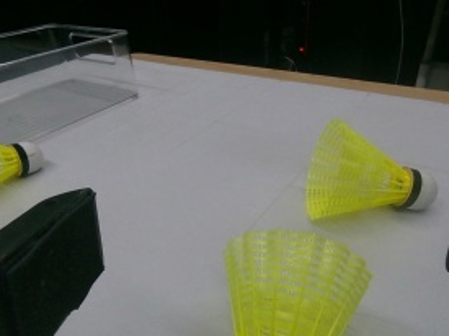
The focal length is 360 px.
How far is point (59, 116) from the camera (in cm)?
37.3
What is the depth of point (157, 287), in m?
0.193
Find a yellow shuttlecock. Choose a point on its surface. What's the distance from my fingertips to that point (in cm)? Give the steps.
Where the fingertips would meet: pixel (272, 211), depth ≈ 11.2 cm
Yellow shuttlecock: pixel (299, 278), depth ≈ 13.1 cm
Forward = object depth − fingertip depth = 13.1 − 11.2 = 1.9 cm
Right of the fingertips ≈ 1.2 cm
Down from the fingertips ≈ 2.6 cm
Straight-line distance = √(forward² + right² + down²) = √(1.9² + 1.2² + 2.6²) = 3.4 cm
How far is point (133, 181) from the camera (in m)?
0.282
